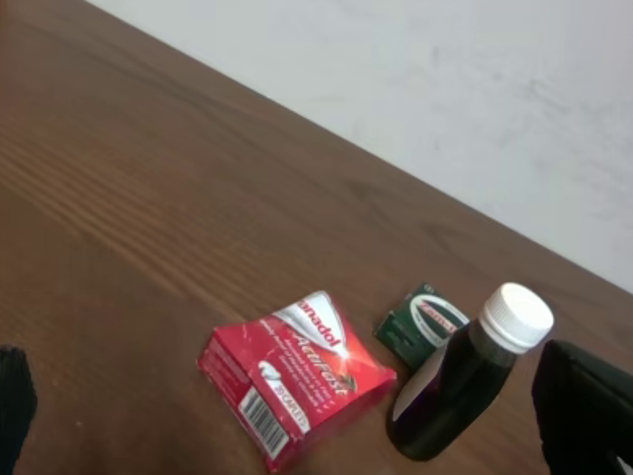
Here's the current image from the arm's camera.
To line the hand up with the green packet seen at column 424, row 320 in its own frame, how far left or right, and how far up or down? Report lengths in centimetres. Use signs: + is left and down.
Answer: [-10.5, 17.1]
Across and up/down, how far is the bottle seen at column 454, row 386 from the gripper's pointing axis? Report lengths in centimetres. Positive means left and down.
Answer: [-9.5, 14.2]
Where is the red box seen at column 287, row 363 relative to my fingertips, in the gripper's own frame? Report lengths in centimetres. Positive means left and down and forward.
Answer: [-0.9, 13.0, 13.4]
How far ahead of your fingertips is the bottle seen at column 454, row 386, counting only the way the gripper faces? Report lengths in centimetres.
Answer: 13.0
